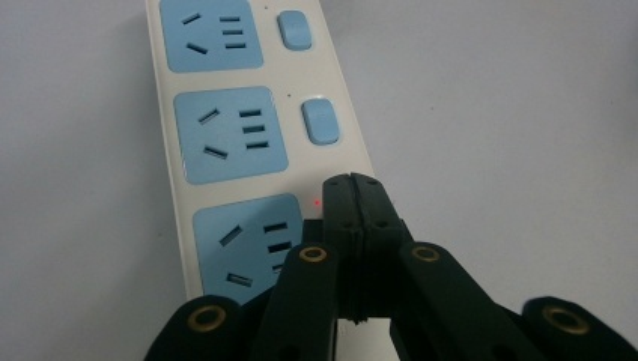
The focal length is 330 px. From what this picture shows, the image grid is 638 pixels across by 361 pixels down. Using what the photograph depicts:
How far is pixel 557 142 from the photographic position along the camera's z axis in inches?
7.50

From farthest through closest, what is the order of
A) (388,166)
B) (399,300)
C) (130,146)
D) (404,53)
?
(404,53)
(388,166)
(130,146)
(399,300)

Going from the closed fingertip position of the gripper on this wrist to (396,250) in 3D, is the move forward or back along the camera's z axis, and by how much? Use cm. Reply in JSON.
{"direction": "back", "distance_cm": 3.6}

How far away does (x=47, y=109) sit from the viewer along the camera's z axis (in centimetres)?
12.7

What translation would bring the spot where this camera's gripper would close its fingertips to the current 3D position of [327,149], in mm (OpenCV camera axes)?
(-7, -18, 7)

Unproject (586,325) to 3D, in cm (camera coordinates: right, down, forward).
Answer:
(4.5, 2.5, 5.5)

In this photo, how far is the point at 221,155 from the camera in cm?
10.9

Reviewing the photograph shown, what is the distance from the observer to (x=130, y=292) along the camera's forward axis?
114mm

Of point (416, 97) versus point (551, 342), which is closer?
point (551, 342)

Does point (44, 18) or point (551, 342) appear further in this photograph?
point (44, 18)

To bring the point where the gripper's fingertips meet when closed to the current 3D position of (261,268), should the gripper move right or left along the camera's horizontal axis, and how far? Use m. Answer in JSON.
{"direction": "left", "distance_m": 0.028}

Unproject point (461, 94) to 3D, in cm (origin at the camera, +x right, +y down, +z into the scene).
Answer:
(8.2, -4.9, 18.4)

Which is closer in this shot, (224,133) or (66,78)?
(224,133)

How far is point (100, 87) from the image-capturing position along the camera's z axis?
0.135 meters

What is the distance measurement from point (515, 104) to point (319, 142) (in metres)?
0.142

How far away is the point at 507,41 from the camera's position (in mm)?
209

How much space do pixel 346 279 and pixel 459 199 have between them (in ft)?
0.345

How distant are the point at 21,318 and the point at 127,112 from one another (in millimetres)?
81

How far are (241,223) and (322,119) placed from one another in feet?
0.157

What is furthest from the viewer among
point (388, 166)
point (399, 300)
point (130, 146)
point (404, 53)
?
point (404, 53)

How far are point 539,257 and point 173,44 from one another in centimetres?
19.0

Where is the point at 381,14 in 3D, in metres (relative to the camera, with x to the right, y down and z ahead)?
(0.037, -0.096, 0.189)

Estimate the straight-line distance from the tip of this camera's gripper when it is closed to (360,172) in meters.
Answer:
0.013

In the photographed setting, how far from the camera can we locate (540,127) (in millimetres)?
191

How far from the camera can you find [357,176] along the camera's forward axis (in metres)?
0.100

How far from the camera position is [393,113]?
0.168 m

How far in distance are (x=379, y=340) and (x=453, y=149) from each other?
11.5 centimetres
